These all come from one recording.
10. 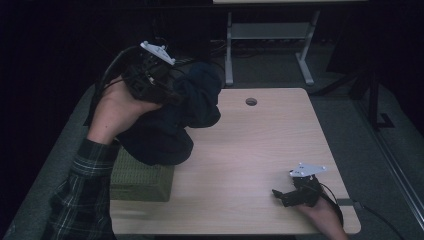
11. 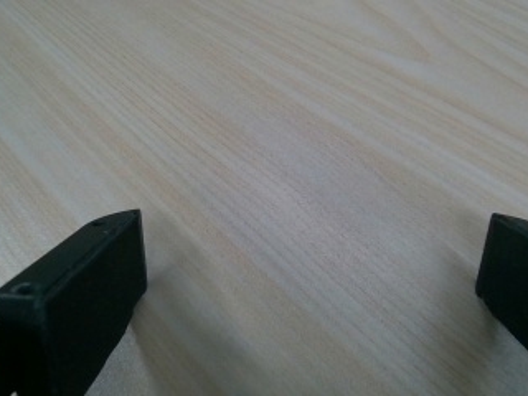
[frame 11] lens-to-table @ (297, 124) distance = 12.5 cm
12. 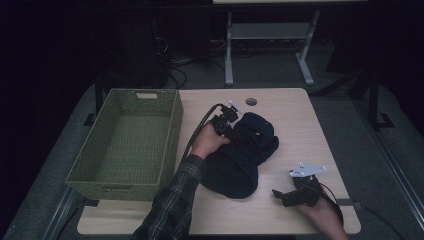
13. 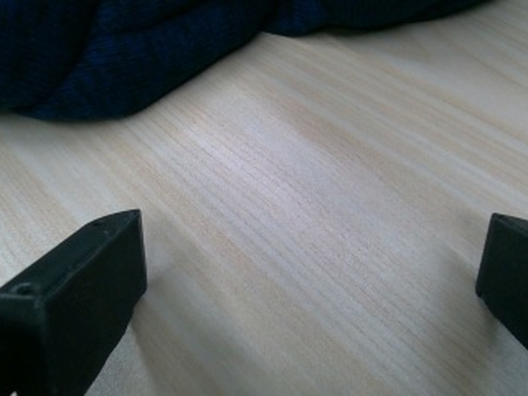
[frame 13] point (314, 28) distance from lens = 14.6 cm
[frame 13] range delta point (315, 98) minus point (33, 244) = 2.3 cm
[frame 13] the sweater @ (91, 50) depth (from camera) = 12.2 cm
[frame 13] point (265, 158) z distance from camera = 11.9 cm
